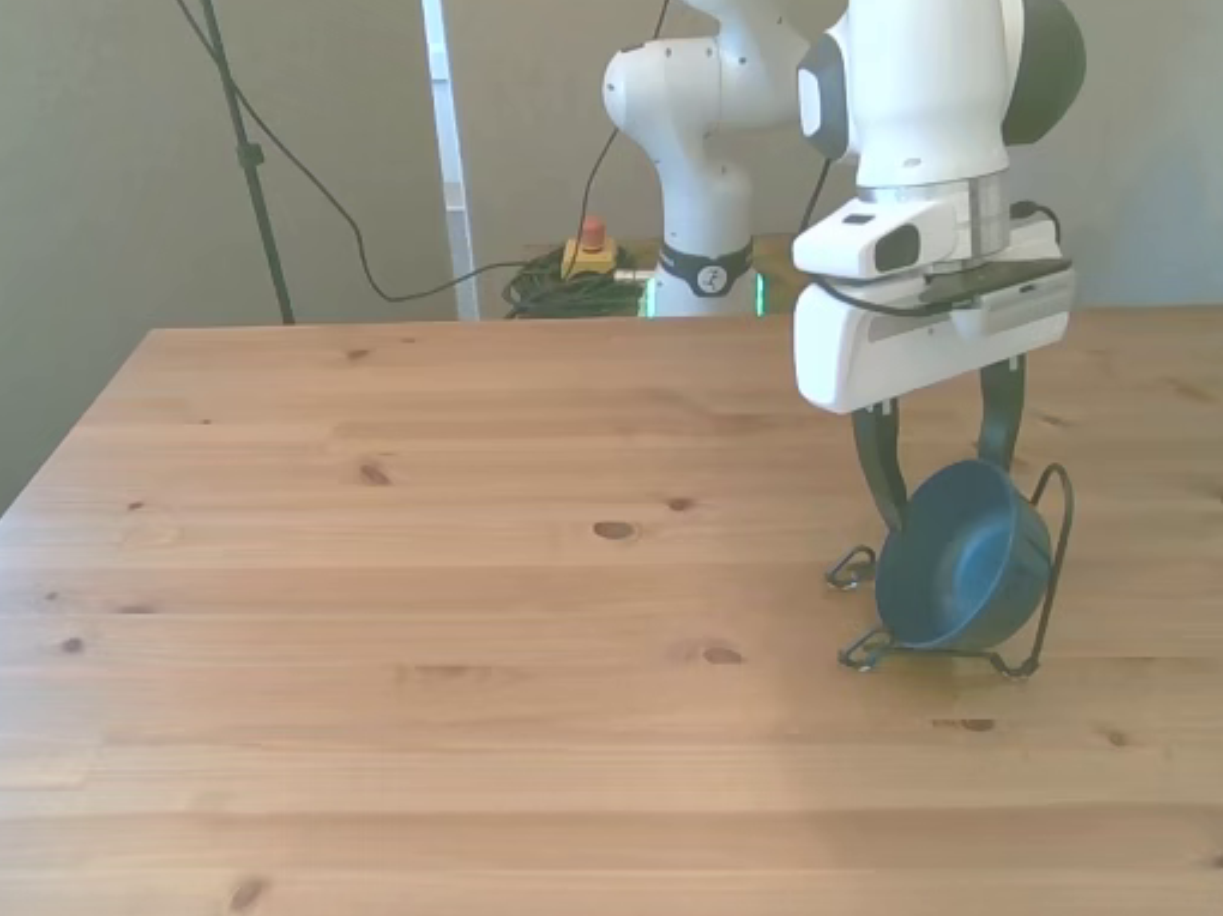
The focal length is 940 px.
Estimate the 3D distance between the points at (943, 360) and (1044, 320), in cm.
8.6
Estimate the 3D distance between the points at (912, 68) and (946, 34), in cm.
2.3
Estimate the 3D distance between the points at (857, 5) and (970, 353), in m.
0.221
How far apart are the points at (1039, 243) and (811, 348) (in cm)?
17.2
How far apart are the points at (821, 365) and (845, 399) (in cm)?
2.6
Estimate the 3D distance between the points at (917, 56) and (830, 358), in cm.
17.2
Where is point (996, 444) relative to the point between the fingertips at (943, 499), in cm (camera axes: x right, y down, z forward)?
3.5, -3.7, -0.1
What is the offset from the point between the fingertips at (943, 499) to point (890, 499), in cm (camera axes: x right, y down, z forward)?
-4.5, -0.3, -2.9
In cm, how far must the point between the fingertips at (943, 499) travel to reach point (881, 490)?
5.6
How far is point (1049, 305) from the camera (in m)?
0.611
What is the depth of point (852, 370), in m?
0.556
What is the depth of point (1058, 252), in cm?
60.5
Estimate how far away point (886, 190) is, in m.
0.550
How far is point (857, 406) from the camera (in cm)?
58.8
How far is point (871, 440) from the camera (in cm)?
59.5
